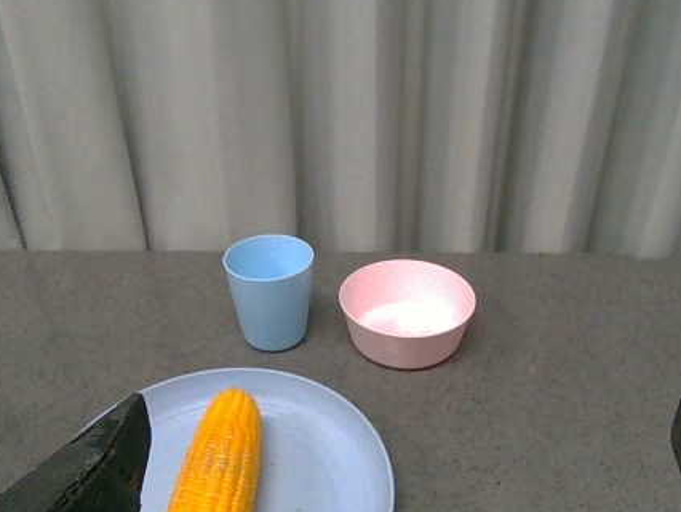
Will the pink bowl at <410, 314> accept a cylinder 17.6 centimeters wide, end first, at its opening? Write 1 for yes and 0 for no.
0
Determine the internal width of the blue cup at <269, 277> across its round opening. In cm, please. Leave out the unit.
7.1
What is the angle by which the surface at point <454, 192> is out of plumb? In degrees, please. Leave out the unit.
1
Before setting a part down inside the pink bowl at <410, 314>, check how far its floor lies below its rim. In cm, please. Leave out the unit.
4.1
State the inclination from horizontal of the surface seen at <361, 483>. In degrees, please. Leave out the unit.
29
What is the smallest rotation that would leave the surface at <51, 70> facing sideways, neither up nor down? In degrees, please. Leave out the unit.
5
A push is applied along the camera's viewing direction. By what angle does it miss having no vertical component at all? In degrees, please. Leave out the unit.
29
